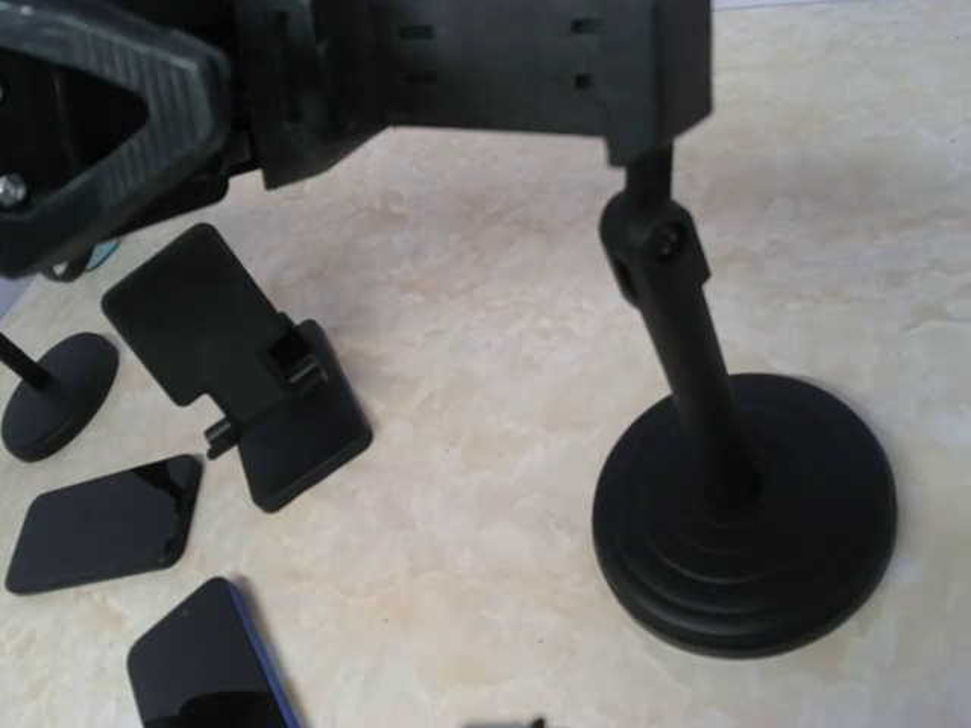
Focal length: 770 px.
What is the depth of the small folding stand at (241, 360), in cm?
37.1
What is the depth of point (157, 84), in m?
0.119
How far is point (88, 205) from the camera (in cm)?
13.8
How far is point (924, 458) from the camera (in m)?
0.259
